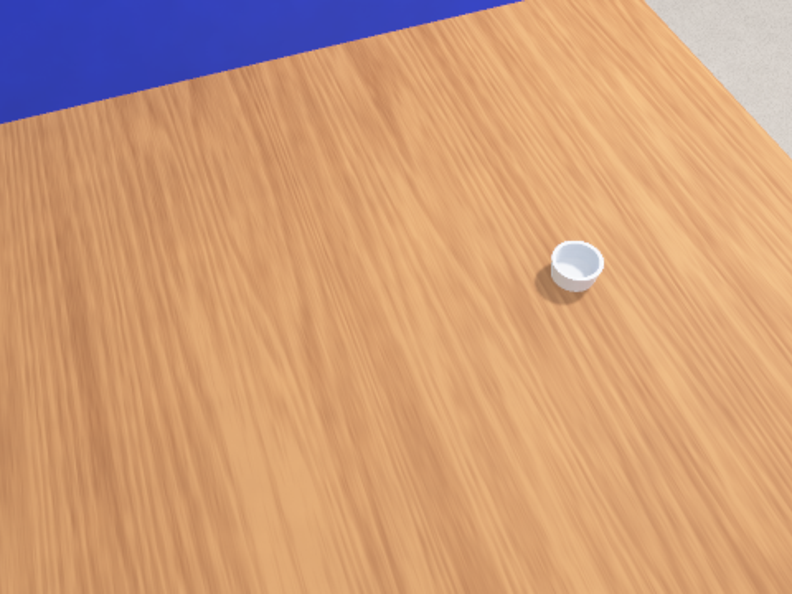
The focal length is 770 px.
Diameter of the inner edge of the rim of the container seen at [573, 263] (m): 0.033 meters
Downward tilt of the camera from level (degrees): 55°
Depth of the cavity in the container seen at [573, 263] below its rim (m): 0.015 meters
